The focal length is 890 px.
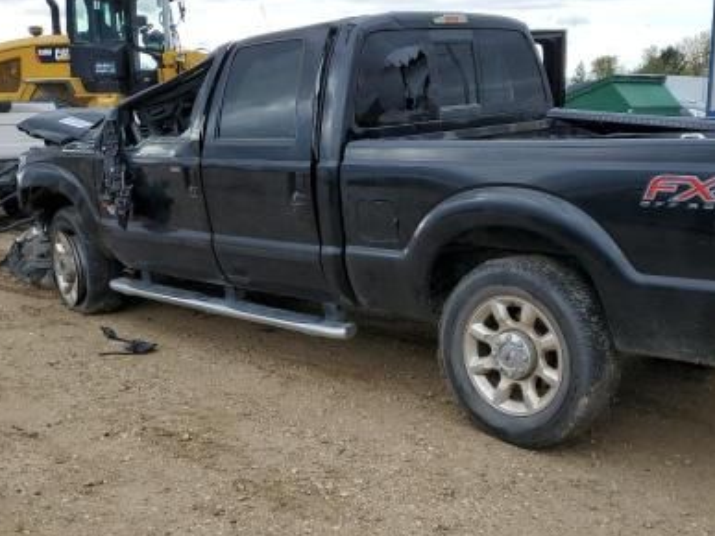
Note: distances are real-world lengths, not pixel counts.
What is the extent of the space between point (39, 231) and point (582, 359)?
533 centimetres

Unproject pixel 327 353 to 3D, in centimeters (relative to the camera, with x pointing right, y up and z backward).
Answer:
(-18, -52, -547)

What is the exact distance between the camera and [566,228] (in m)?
3.54

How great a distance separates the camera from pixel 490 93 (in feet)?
16.5

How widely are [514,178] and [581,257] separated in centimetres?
45

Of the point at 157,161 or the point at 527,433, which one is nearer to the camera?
the point at 527,433

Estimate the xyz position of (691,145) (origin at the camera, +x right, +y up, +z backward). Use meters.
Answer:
(1.23, 0.45, -3.17)

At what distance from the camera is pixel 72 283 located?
6.59 m

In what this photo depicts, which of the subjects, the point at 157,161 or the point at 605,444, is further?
the point at 157,161

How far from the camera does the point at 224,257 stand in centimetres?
520

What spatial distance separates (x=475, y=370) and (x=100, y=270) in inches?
132

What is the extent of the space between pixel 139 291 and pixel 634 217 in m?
3.57

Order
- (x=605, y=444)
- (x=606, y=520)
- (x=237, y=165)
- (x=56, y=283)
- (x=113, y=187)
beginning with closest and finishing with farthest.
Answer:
1. (x=606, y=520)
2. (x=605, y=444)
3. (x=237, y=165)
4. (x=113, y=187)
5. (x=56, y=283)

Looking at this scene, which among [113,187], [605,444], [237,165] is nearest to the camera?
[605,444]

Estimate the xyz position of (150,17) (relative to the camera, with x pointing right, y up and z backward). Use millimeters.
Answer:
(-3159, 3851, -14019)

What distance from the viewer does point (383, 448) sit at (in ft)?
13.4

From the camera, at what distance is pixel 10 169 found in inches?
351

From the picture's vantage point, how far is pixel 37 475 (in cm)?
395

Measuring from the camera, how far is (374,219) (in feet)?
14.1

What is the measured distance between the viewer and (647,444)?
3994 millimetres

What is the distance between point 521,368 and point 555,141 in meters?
1.00

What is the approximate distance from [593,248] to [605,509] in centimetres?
103
